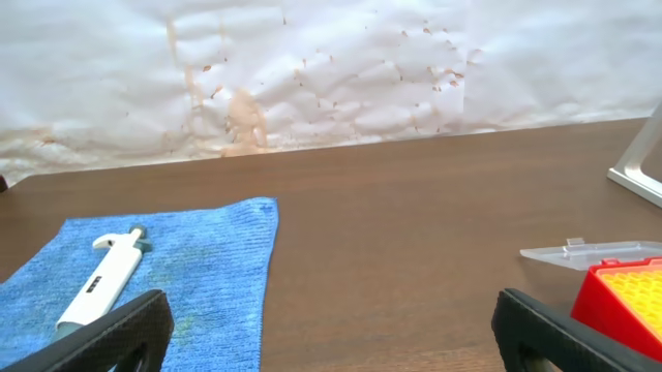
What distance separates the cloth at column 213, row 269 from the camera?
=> 35.8 centimeters
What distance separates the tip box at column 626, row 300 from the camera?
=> 22.1 centimeters
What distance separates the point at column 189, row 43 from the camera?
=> 53.5 centimeters
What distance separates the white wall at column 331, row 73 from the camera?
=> 56.5 centimeters
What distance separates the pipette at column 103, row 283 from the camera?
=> 32.2 centimeters
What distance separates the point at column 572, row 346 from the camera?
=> 6.5 centimeters
